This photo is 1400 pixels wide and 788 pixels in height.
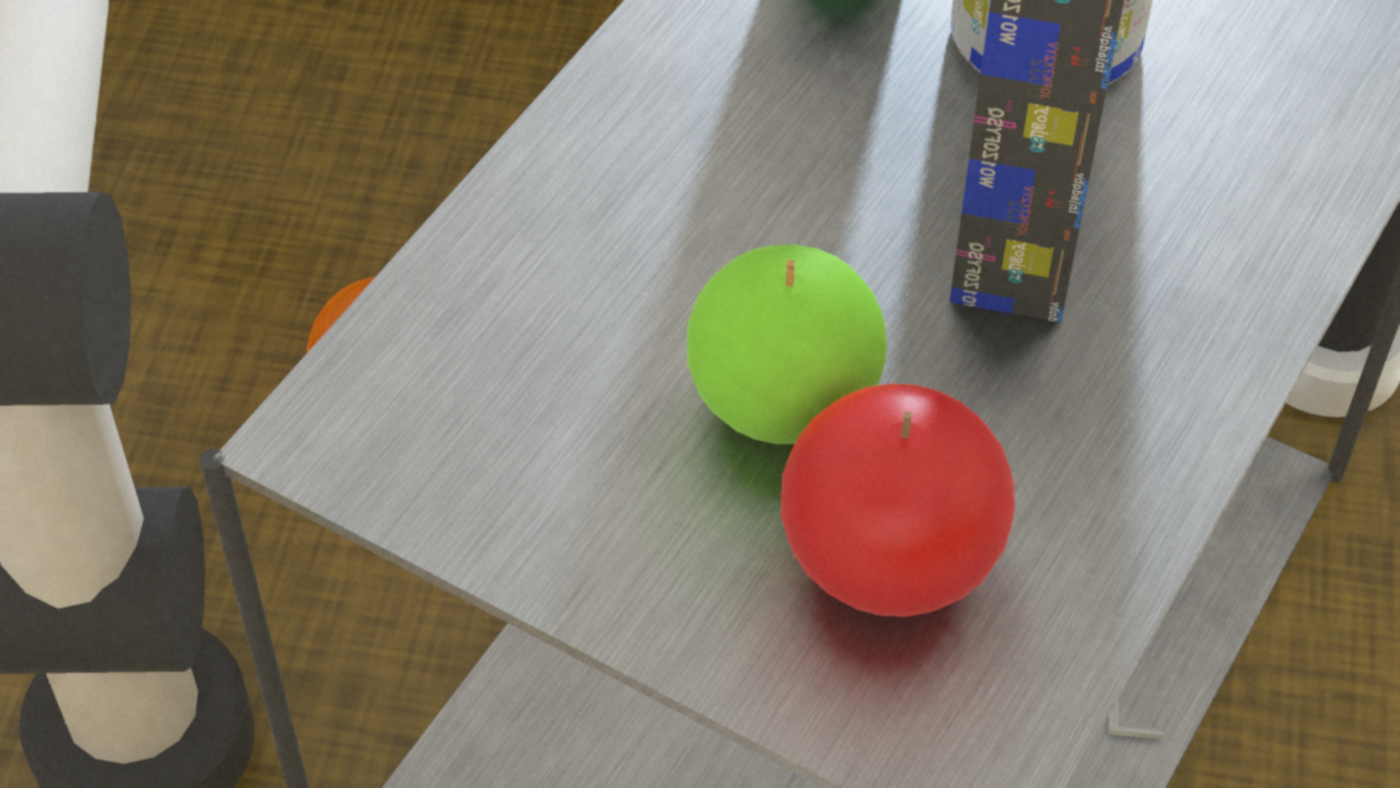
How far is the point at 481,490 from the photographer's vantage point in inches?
30.93

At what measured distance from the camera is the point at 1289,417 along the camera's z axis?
3.896ft

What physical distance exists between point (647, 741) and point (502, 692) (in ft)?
0.231

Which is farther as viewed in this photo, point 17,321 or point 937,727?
point 17,321

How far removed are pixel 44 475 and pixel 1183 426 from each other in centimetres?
40.4

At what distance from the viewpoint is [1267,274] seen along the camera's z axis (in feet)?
2.773

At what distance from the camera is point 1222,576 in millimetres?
1122

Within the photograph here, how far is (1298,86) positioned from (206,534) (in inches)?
21.62

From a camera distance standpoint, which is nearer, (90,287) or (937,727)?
(937,727)

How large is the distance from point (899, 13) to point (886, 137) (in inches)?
2.63

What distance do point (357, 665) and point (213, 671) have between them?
2.82 inches

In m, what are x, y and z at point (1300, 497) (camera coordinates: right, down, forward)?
(0.288, 0.050, 1.150)

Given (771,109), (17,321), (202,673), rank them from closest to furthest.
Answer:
(17,321) → (771,109) → (202,673)

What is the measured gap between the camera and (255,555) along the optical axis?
3.719 feet

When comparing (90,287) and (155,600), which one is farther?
(155,600)

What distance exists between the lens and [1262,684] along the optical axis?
3.587ft

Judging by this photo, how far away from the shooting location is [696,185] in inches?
34.24

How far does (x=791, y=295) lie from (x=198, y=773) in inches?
16.10

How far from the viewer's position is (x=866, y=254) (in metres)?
0.850

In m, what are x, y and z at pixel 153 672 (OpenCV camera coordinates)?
(-0.225, 0.115, 0.987)

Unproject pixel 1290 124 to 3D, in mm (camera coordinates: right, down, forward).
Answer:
(219, -100, 890)

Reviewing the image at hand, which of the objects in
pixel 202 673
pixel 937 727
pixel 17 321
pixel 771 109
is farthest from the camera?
pixel 202 673

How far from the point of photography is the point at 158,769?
3.358 ft
